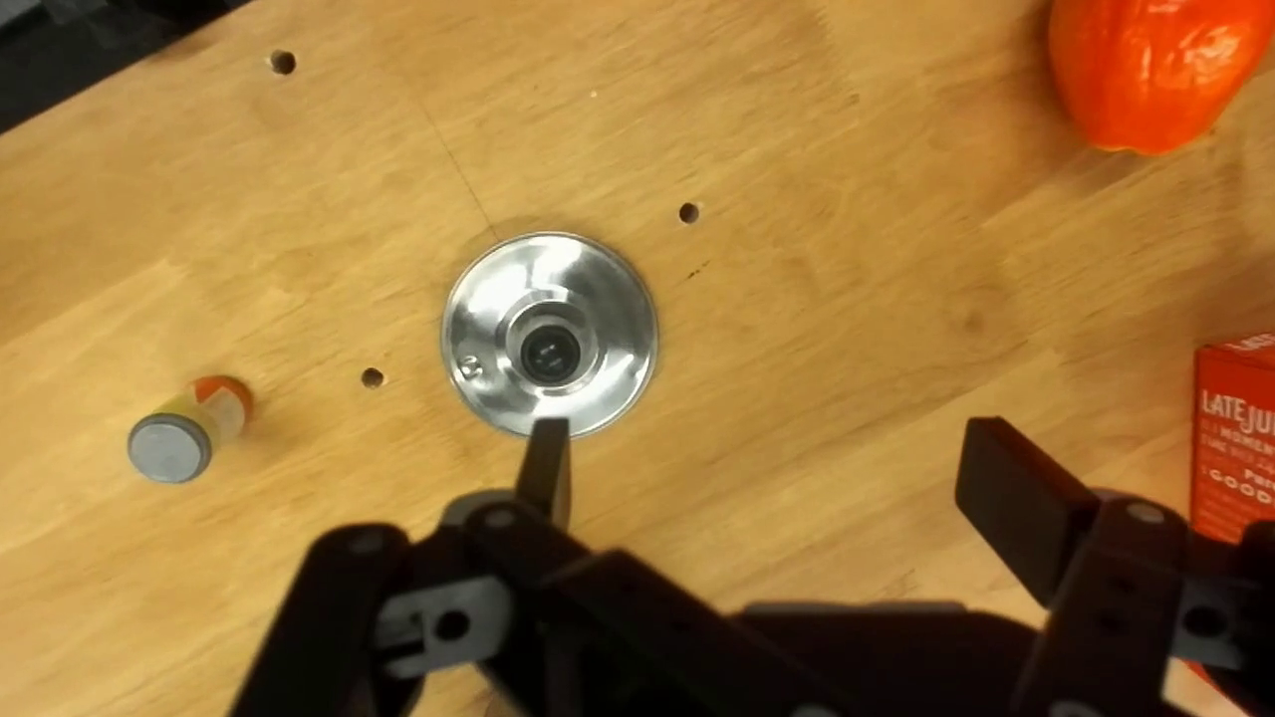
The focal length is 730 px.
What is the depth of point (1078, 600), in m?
0.09
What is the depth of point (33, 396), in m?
0.31
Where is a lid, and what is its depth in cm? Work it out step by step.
Position in the image: (619, 329)
Edge pixels: (441, 334), (657, 334)
Apparent size = 657 - 441 = 216 px
True size ≈ 9.4 cm
Depth = focal length × true size / apparent size = 730 × 9.4 / 216 = 31.8 cm
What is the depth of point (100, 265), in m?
0.30
